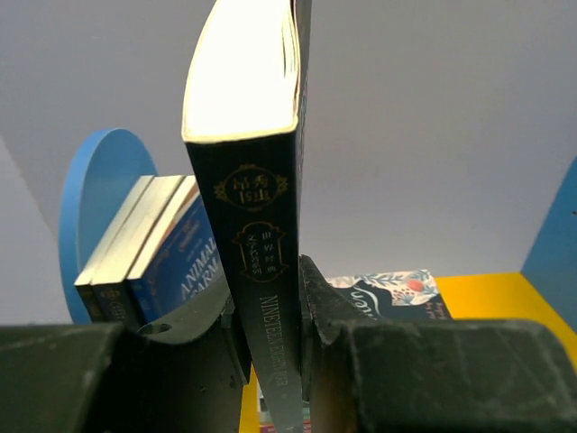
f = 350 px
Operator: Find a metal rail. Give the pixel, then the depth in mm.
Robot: This image doesn't seem to have a metal rail in it.
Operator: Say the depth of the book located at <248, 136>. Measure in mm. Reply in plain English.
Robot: Looking through the camera, the book located at <248, 136> is about 55 millimetres away.
